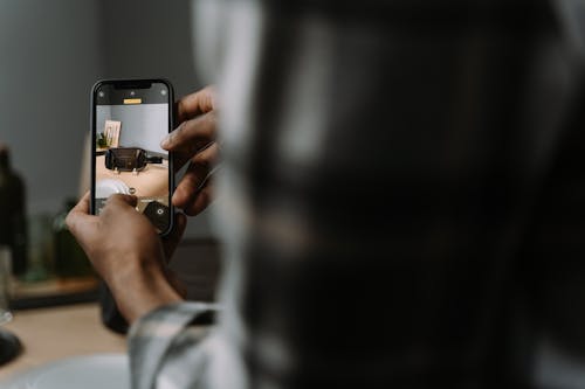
Is the dark phone body nearer than 200 cm to the camera or not?

yes

Find the depth of the smartphone.

approx. 95.9 cm

what is distance of the spot at pixel (x=348, y=327) to the camera

approx. 59.6 cm

